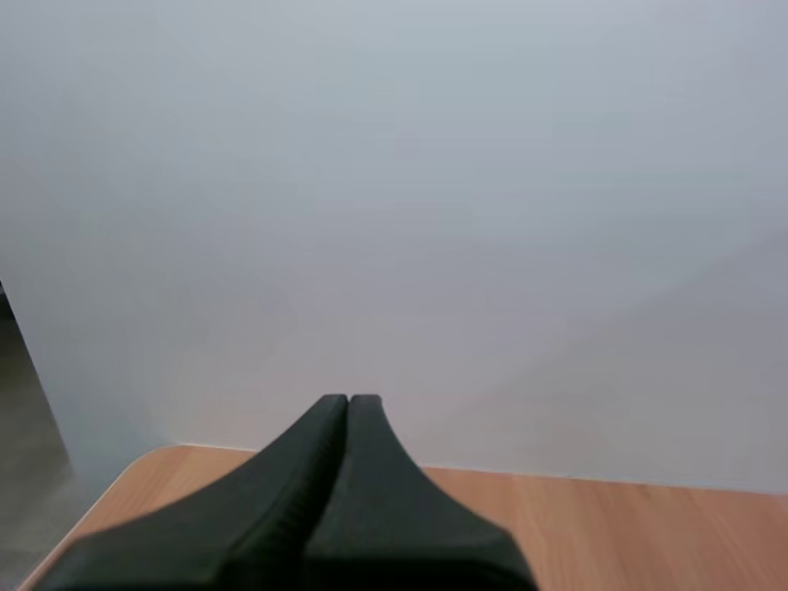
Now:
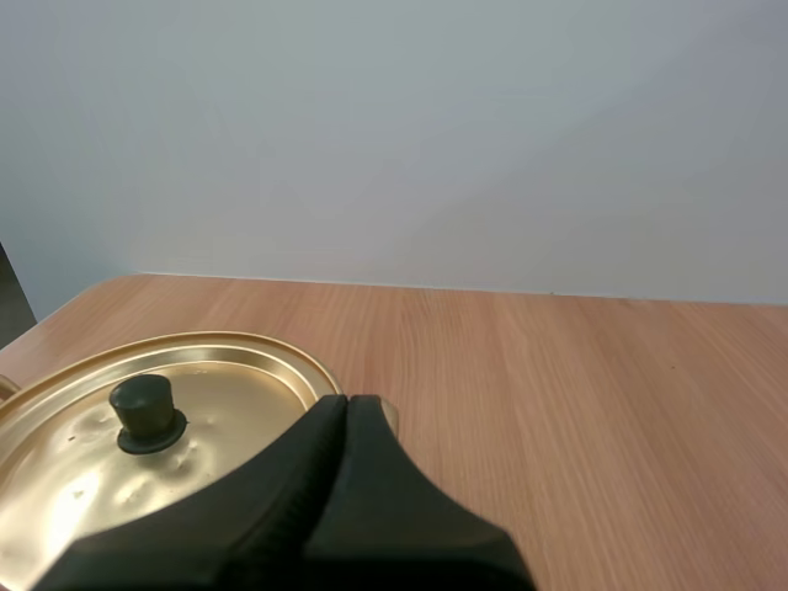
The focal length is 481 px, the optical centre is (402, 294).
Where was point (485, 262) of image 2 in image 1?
[504, 446]
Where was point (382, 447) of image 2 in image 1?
on the gripper
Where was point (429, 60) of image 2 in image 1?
[451, 283]
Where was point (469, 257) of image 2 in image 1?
[489, 441]
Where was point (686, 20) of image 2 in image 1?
[687, 257]
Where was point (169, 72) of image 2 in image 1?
[216, 285]
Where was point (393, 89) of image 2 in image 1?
[418, 304]
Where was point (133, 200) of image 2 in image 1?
[178, 383]
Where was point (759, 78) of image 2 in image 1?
[758, 303]
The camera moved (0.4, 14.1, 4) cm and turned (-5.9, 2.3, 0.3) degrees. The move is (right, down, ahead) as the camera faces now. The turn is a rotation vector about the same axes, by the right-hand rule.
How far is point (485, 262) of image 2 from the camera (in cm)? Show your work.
Same point in image 1: (504, 446)
Lens distortion: small
Without the rotation = (504, 446) rotated by (5.9, -2.3, -0.3) degrees = (482, 392)
Parallax in y = 392 - 262 = 130 px
Pixels from centre = 392 - 294 = 98 px
Depth = (focal length * move down - pixels from centre * move ahead) / parallax = (481 * 14.1 - 98 * 4) / 130 = (6782.1 - 392) / 130 = 6390.1 / 130 = 49.2 cm
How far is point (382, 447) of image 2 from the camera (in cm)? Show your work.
Same point in image 1: it moves with the camera, so can't triangulate
Depth by eye: about 9.1 cm
